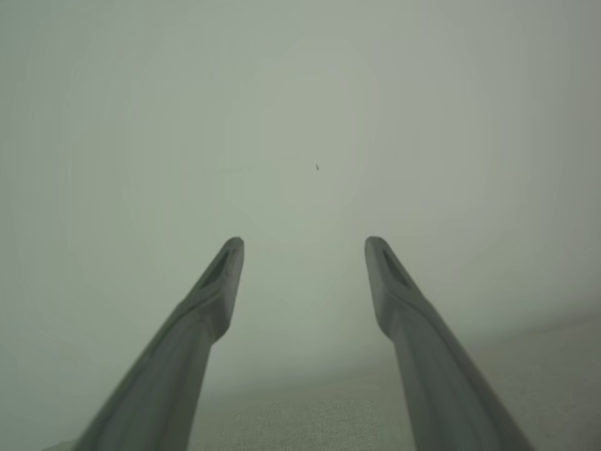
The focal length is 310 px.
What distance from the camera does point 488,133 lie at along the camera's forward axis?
45.0cm

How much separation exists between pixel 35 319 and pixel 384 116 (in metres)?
0.570

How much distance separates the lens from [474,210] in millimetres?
471

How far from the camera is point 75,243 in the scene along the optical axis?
400 millimetres

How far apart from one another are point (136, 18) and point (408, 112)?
36.6cm

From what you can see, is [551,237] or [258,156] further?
[551,237]

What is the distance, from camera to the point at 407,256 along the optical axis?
471 millimetres

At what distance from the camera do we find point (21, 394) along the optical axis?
429 millimetres

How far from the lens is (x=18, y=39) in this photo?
34.6 centimetres

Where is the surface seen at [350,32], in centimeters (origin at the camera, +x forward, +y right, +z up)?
(39.8, 6.5, 25.1)

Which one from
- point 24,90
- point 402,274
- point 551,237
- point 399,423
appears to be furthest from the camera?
point 551,237

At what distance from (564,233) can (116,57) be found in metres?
0.724

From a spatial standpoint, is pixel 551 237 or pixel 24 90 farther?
pixel 551 237

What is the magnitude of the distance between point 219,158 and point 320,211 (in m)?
0.157

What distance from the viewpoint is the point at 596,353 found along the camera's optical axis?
0.358 m

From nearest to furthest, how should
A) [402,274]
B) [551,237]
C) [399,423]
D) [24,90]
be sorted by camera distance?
1. [402,274]
2. [399,423]
3. [24,90]
4. [551,237]

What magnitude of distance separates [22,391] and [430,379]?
2.045ft

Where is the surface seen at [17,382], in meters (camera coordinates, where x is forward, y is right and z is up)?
(0.424, -0.429, -0.237)

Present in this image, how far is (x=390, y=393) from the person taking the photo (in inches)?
13.21

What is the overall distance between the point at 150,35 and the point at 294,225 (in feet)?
0.976

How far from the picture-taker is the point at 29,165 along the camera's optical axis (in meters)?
0.374

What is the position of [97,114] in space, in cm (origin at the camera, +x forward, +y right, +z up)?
(37.6, -25.4, 13.9)
